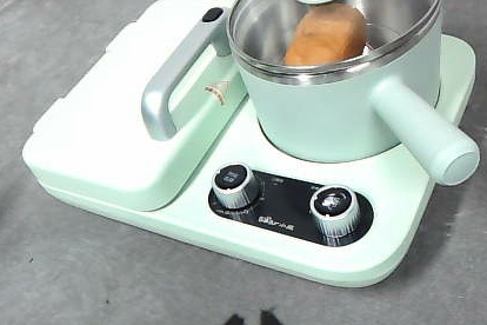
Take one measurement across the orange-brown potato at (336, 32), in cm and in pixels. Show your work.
Real size: about 5.3 cm
Endpoints: (294, 38), (365, 28)
Size in pixels = sqrt((365 - 294)^2 + (38 - 28)^2) = 72 px
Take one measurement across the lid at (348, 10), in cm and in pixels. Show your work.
Real size: about 14.9 cm
Endpoints: (232, 10), (439, 10)
Size in pixels = 439 - 232 = 207 px
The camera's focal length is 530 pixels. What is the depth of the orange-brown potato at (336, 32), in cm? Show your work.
Depth = focal length * real size / size in pixels = 530 * 5.3 / 72 = 39.0 cm
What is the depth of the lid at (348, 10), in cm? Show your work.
Depth = focal length * real size / size in pixels = 530 * 14.9 / 207 = 38.1 cm
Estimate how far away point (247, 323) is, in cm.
40.9
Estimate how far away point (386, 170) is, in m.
0.396
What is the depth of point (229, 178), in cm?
40.9
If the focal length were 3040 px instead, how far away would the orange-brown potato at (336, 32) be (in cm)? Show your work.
Depth = focal length * real size / size in pixels = 3040 * 5.3 / 72 = 223.8 cm
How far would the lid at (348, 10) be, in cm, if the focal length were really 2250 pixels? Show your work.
Depth = focal length * real size / size in pixels = 2250 * 14.9 / 207 = 162.0 cm
